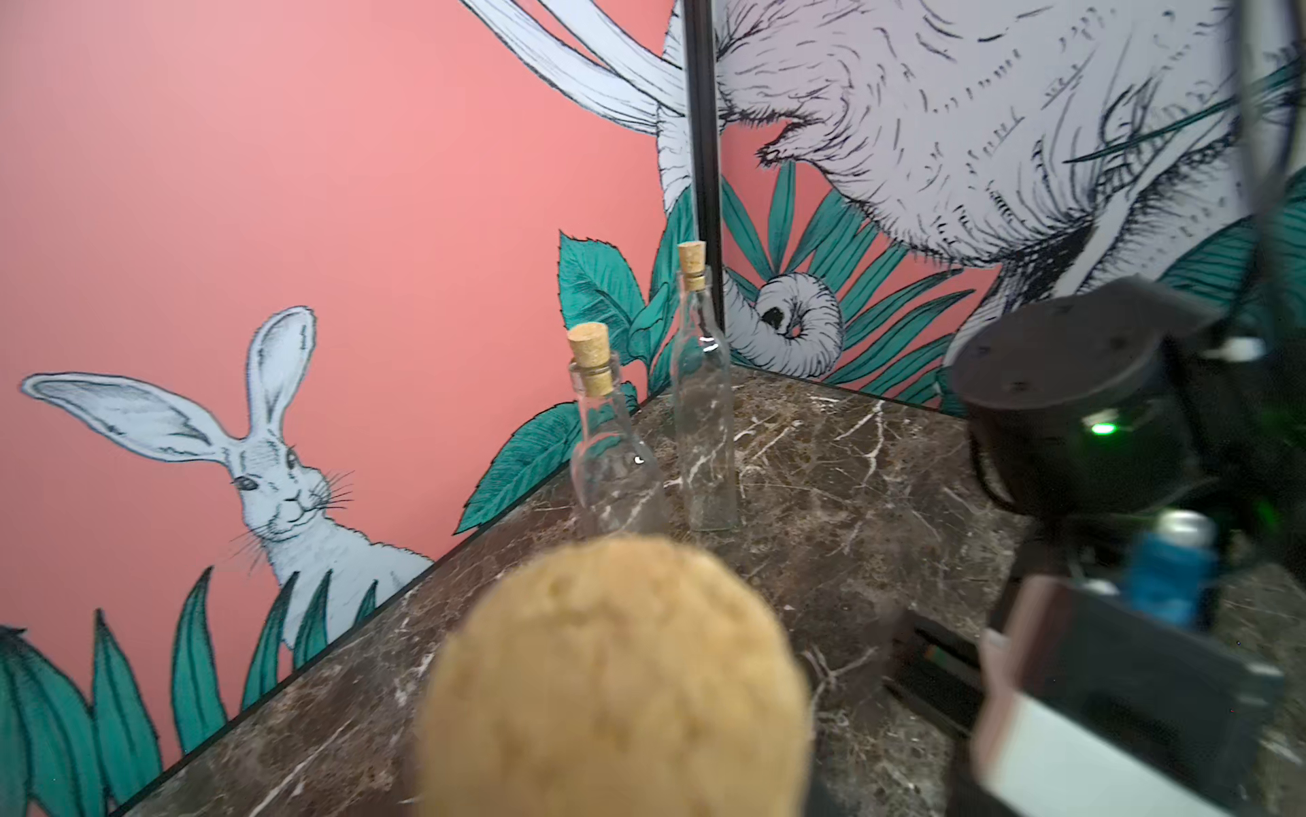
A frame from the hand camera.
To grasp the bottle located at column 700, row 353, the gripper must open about 5.3 cm.
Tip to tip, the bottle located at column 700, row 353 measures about 27.2 cm.
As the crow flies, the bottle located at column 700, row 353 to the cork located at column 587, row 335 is 16.7 cm.
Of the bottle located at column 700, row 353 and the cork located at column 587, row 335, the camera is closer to the cork.
